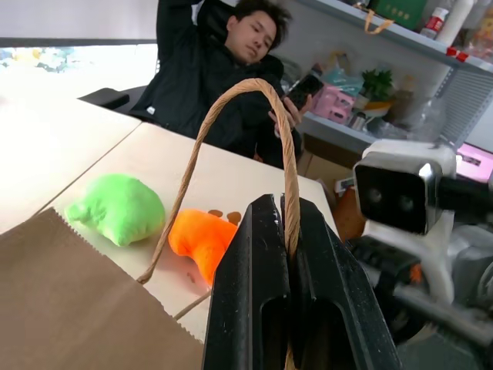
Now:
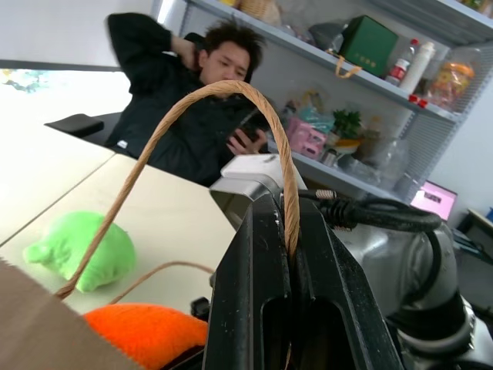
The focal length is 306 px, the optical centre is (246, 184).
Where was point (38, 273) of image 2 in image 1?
[79, 229]
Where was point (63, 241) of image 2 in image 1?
[98, 201]
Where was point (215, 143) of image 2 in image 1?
[239, 107]
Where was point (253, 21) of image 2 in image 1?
out of view
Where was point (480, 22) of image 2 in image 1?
out of view
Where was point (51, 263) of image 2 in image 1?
[89, 220]
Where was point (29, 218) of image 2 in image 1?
[68, 182]
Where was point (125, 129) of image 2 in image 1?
[151, 100]
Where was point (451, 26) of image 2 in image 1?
out of view
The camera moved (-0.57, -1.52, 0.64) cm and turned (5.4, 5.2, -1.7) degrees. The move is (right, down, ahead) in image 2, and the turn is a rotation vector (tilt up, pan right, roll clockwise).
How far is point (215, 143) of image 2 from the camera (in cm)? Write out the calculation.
In image 1: (239, 107)
Lens distortion: small
Without the rotation = (239, 107) rotated by (-5.4, -5.2, 1.7) degrees = (213, 136)
Shift in y = 136 - 143 = -7 px, too small to triangulate
Depth by eye ≈ 89.2 cm
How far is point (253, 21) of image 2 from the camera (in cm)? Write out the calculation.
In image 1: out of view, so can't triangulate
Depth by eye ≈ 129.6 cm
